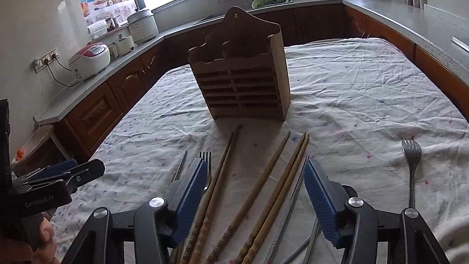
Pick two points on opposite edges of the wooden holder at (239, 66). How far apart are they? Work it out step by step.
Physical size ≈ 18.8 cm
Opposite edges: (229, 9), (245, 117)
Apparent size = √((245 - 229)² + (117 - 9)²) = 109 px
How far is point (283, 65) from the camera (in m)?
0.316
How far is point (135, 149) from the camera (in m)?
0.355
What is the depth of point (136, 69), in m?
1.223
